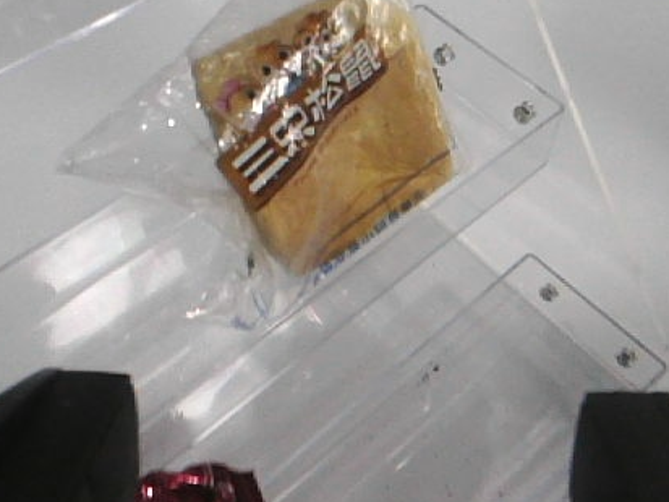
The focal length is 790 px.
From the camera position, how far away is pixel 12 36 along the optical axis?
51.8 centimetres

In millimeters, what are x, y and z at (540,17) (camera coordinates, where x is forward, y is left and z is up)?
(501, -130, 148)

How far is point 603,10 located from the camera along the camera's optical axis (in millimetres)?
501

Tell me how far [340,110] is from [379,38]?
0.97 inches

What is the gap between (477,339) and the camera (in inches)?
14.87

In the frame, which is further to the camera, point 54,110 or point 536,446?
point 54,110

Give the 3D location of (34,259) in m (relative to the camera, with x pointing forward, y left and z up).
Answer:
(0.415, 0.153, -0.005)

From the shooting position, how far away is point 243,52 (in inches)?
8.97

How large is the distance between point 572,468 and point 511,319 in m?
0.282

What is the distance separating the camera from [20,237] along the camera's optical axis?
1.393 ft

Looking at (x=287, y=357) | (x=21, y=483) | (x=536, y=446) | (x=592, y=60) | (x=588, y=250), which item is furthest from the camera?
(x=592, y=60)

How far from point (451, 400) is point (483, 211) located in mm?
111

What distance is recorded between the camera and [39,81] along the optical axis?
0.494 metres

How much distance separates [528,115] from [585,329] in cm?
12.9

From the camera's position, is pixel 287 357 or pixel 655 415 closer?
pixel 655 415

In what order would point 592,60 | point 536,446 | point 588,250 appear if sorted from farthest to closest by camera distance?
point 592,60 → point 588,250 → point 536,446

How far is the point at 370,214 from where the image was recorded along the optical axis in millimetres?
271

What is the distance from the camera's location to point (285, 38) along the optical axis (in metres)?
0.228

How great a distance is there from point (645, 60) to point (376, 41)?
0.298 m

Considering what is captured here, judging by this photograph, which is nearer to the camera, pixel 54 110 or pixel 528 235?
pixel 528 235

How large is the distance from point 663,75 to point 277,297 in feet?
1.059

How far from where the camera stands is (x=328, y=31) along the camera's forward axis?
9.02 inches

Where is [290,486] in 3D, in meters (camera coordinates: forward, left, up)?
(0.341, 0.019, -0.101)
